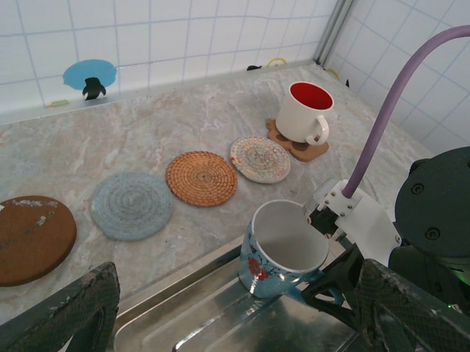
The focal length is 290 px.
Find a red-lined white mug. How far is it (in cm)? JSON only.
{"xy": [305, 114], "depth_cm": 48.3}
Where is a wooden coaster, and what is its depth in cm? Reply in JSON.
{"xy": [308, 151], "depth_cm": 52.8}
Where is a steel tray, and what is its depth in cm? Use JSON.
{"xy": [183, 307], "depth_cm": 31.8}
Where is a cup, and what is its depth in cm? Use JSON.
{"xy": [283, 249], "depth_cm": 35.4}
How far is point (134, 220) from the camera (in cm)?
36.9
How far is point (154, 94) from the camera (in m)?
0.556
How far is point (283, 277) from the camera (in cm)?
26.7
